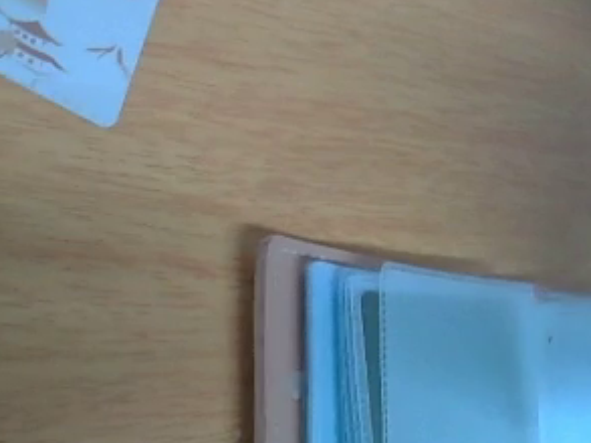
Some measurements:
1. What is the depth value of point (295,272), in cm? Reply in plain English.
From the lens, point (295,272) is about 18.5cm away.
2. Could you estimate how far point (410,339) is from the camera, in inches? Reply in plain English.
Measured from the camera, point (410,339) is 7.4in away.
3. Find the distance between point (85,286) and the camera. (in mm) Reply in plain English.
Along the camera's viewing axis, point (85,286) is 156mm out.
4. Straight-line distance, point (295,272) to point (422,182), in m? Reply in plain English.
The Euclidean distance from point (295,272) to point (422,182) measures 0.056m.
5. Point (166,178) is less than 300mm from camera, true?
yep
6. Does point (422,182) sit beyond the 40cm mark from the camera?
nope
